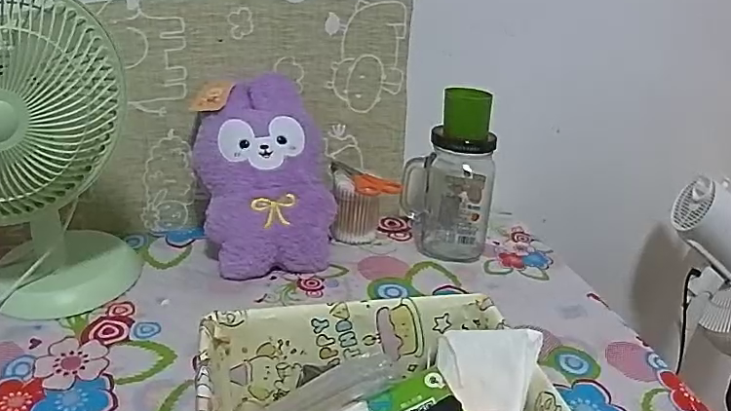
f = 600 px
**If a finger tracing straight across the picture must touch the green desk fan before the purple plush bunny, does it start from the right or left?**
Left.

**Suppose each object is pasted where the other one was. Is the green desk fan now to the left or right of the purple plush bunny?**
Right.

**Which fits the blank to make this false, farther from or closer to: 'the green desk fan is ___ the camera than the purple plush bunny'?**
Farther from.

**Is it true that the purple plush bunny is closer to the camera than the green desk fan?**
No.

